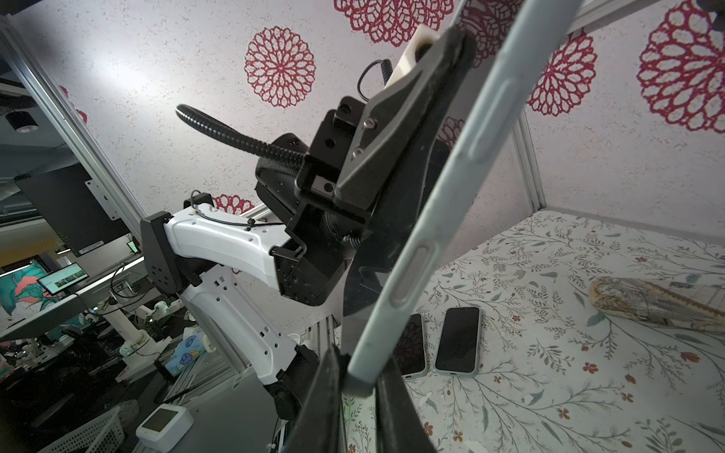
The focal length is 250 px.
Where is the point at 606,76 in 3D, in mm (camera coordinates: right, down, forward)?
(498, -272, 512)

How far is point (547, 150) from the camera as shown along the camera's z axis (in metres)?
0.708

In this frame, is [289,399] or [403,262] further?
[289,399]

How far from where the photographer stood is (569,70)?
0.568m

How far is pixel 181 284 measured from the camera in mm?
380

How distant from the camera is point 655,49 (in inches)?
17.05

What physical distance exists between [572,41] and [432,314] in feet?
2.070

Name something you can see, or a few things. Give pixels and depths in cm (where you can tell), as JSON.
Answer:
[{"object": "clear bag", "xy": [647, 302]}, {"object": "pale grey-blue phone case", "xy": [443, 196], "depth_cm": 6.5}]

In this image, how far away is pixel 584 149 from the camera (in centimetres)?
61.5

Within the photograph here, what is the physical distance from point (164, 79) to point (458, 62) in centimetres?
74.5

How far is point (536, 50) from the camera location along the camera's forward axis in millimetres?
54

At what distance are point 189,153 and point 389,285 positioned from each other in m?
0.723

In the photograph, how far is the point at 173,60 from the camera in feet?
1.920

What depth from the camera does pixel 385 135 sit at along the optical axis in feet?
0.384

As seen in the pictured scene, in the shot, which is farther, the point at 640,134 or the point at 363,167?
the point at 640,134

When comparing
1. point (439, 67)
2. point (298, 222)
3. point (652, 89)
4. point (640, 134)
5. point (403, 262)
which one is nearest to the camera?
point (403, 262)

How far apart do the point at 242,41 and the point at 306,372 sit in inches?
27.05

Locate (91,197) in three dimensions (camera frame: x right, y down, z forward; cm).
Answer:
(-73.1, -5.6, 68.5)
